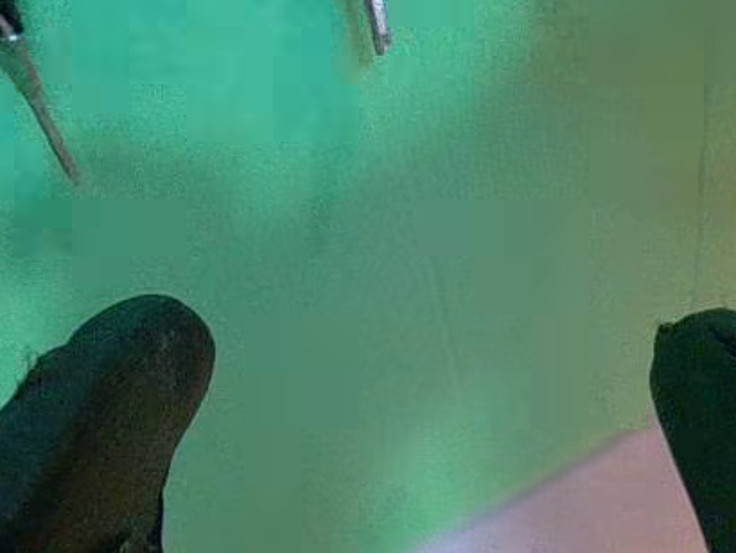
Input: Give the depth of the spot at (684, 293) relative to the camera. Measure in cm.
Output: 32.2
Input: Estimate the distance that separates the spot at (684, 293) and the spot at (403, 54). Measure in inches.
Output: 7.3
